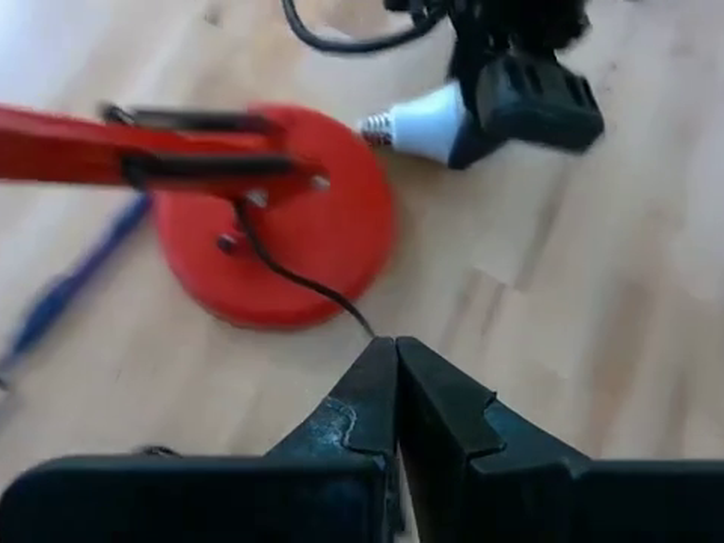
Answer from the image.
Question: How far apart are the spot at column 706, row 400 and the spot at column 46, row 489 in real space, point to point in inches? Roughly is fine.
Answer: 16

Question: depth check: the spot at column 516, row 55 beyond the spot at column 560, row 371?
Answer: no

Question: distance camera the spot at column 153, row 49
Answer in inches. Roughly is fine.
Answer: 14

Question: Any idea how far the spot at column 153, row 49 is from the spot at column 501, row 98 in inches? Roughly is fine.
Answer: 10

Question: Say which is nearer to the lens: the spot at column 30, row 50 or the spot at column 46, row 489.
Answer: spot at column 46, row 489

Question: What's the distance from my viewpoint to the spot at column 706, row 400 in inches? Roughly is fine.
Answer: 13

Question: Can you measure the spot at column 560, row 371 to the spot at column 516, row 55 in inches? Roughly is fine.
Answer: 8

